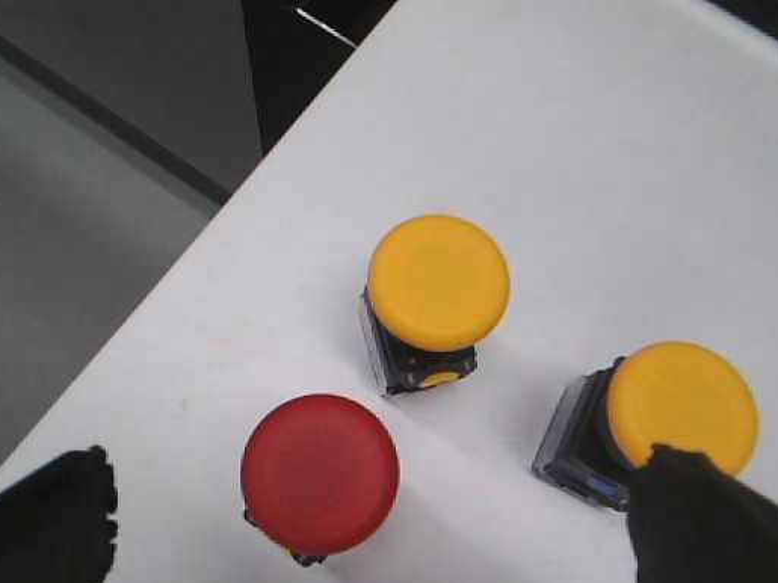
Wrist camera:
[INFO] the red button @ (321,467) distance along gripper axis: 5.8 centimetres
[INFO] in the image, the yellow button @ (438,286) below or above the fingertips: above
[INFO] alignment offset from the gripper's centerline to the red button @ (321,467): left: 1.2 centimetres; down: 2.1 centimetres
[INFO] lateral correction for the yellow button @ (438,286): right
